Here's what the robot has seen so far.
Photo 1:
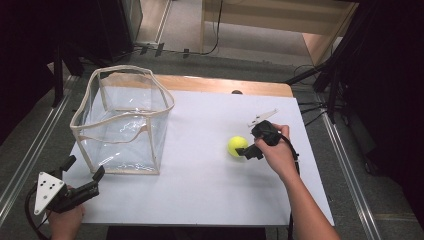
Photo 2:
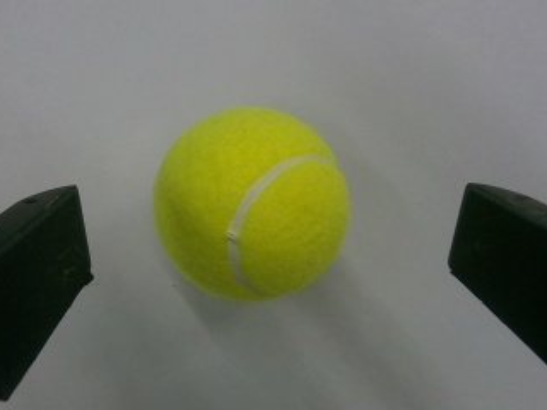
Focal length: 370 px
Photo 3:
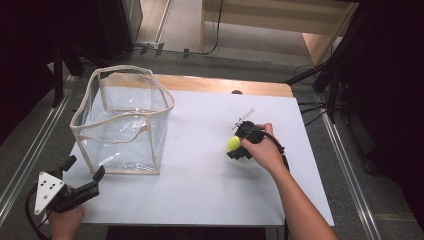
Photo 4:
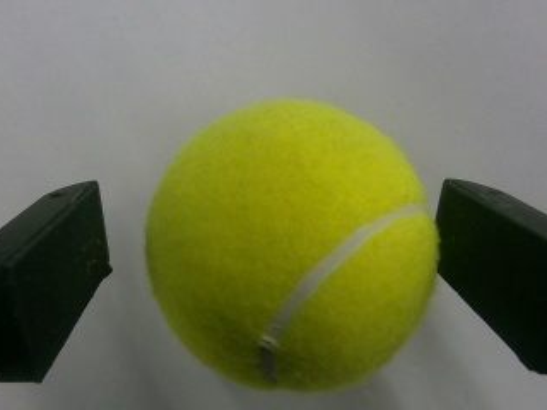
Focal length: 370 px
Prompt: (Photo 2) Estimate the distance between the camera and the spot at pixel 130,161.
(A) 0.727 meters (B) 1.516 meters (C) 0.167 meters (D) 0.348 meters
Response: C

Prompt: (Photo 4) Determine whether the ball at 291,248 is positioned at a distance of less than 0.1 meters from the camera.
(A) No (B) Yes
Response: B

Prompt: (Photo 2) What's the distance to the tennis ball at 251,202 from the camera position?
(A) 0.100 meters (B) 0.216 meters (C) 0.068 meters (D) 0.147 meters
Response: A

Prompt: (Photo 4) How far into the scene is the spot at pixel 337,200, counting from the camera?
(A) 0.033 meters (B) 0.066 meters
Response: B

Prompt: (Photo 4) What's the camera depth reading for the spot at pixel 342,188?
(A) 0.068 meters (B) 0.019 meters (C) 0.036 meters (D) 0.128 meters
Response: A

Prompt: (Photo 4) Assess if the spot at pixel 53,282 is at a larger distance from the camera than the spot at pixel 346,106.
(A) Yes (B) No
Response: B

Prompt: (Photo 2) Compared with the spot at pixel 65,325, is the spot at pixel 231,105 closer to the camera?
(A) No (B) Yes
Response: A

